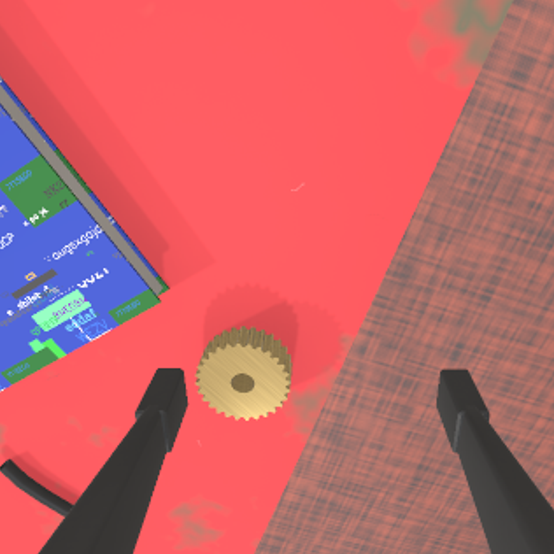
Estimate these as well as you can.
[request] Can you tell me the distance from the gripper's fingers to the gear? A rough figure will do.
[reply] 3 inches.
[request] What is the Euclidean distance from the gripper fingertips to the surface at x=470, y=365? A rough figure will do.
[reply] 4 inches away.
